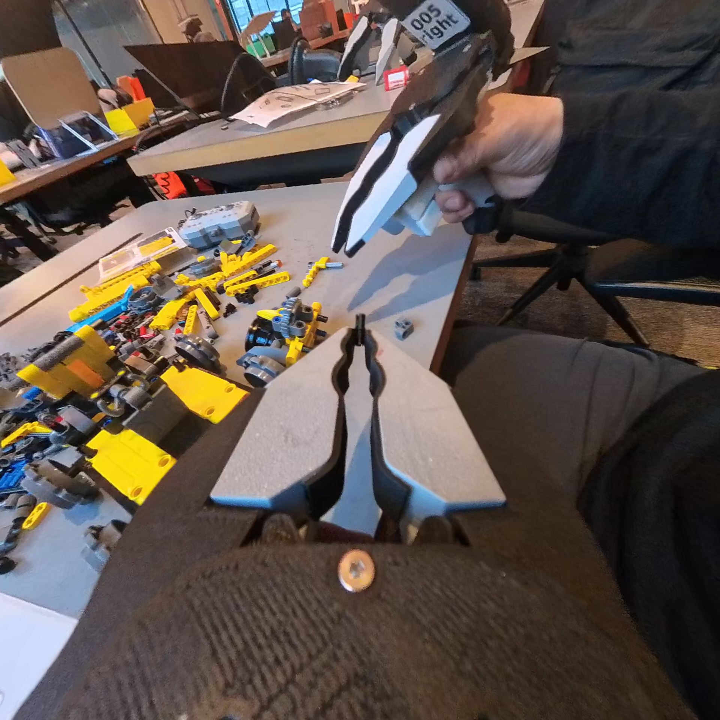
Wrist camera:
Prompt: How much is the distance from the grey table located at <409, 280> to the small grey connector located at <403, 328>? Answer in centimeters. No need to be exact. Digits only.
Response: 7

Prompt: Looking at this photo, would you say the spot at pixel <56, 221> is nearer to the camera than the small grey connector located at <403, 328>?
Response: no

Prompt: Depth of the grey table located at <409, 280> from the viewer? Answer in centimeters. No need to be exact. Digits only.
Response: 28

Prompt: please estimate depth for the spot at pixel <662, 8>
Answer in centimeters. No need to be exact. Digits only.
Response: 53

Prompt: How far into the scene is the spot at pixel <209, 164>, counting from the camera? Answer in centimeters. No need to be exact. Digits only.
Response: 58

